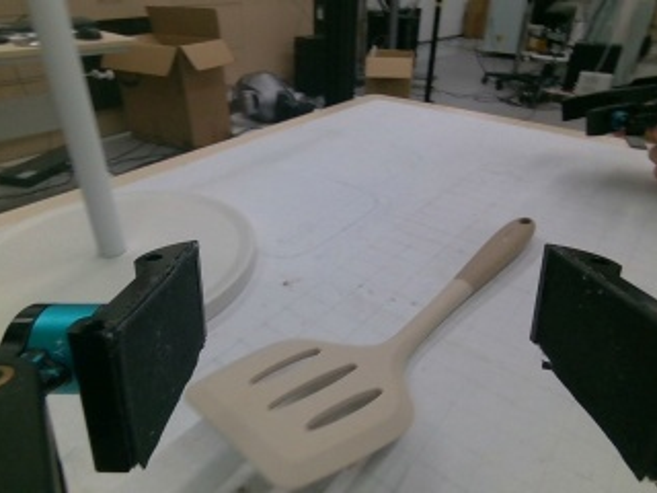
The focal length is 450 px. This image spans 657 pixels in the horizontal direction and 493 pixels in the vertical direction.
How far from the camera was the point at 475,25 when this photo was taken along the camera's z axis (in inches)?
197.26

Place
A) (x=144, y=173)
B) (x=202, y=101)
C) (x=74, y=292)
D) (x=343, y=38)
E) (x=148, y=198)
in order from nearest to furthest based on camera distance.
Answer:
(x=74, y=292)
(x=148, y=198)
(x=144, y=173)
(x=343, y=38)
(x=202, y=101)

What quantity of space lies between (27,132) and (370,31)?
2877 mm

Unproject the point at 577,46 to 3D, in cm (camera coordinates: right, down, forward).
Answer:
(177.9, -142.9, 317.0)

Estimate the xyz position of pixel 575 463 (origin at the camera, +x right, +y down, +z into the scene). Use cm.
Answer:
(11.3, 9.9, 20.3)

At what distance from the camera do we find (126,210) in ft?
1.261

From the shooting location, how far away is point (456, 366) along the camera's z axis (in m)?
0.251

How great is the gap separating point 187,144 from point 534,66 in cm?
319.6

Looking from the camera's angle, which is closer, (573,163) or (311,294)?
(311,294)

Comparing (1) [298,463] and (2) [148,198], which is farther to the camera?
(2) [148,198]

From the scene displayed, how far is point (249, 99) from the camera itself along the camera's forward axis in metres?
2.575

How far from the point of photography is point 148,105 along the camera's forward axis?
235.3 cm

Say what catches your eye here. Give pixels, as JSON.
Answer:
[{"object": "spatula blade", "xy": [306, 397]}]

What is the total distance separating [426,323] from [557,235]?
0.591 feet

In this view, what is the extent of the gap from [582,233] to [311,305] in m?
0.248

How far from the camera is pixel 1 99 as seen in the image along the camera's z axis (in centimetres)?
164.7

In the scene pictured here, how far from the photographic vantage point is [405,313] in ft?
0.952

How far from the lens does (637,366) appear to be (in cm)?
7.1
